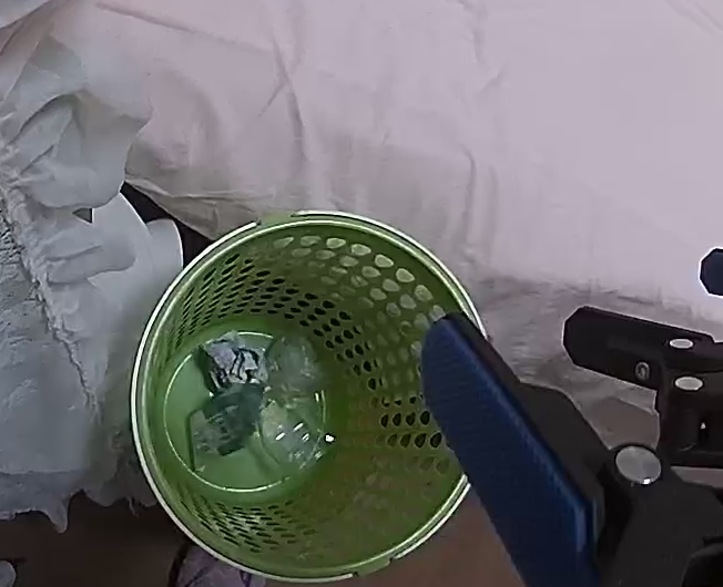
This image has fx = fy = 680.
Depth reading at the spot at (389, 27), in cm? No need to be exact. -> 59
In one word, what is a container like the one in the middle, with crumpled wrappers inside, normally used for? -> Trash
Which sits in front relative to the camera, the spot at (260, 266) or the spot at (352, 340)? -> spot at (260, 266)
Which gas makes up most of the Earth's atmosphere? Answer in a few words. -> Nitrogen gas
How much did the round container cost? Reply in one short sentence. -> The photo doesn't show what it cost.
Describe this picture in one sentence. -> A green basket with holes in its sides and some crumpled wrappers at the bottom stands beside pale fabric, with a blue and black gripper finger reaching over its rim.
